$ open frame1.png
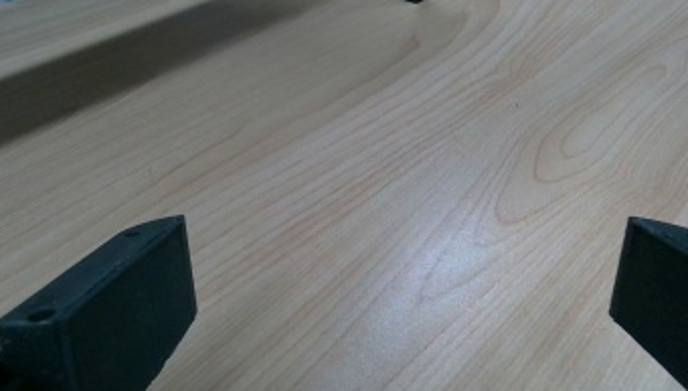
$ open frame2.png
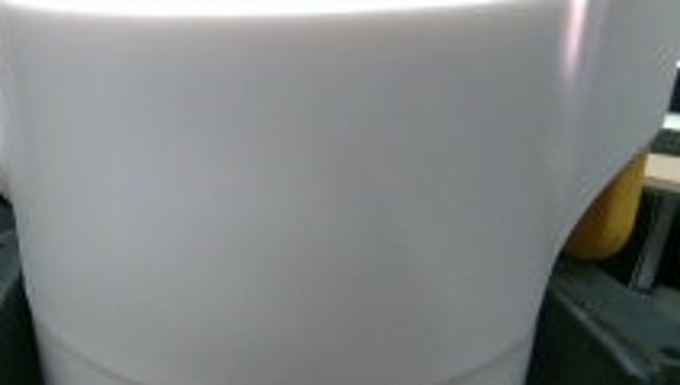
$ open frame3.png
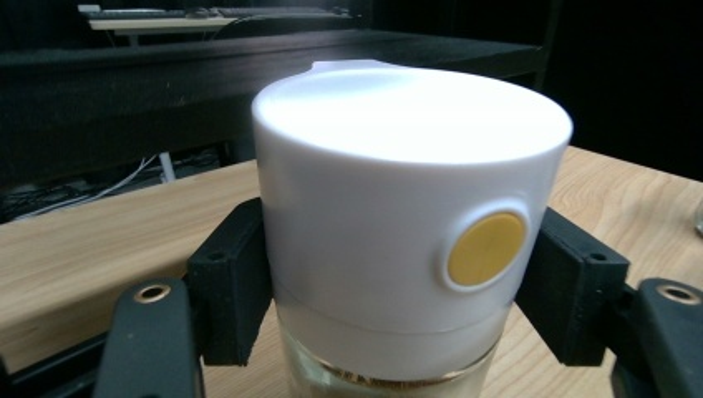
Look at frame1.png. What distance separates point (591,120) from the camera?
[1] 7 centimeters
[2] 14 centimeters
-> 2
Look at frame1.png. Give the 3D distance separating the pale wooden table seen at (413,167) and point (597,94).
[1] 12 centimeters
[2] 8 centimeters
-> 2
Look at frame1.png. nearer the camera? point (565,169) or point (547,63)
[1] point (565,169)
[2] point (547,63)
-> 1
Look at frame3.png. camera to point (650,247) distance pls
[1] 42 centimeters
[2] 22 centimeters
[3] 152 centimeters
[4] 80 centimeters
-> 2
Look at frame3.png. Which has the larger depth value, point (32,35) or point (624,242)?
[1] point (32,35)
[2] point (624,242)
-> 1
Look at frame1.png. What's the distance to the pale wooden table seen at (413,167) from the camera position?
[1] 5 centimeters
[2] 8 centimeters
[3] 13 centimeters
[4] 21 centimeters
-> 3
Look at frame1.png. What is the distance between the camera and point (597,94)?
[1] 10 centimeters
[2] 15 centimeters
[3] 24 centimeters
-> 2
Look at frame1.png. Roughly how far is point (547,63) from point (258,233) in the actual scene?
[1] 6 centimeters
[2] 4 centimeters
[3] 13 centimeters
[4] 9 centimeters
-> 3
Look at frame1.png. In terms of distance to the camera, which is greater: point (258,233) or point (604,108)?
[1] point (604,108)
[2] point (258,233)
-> 1
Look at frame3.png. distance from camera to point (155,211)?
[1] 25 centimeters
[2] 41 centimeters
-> 1
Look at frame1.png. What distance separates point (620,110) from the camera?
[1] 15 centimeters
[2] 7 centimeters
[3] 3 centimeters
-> 1
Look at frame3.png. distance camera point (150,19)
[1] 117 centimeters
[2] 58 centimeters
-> 1
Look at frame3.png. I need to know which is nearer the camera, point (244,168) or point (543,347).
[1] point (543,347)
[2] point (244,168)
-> 1
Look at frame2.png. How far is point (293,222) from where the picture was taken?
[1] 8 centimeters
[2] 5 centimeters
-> 2
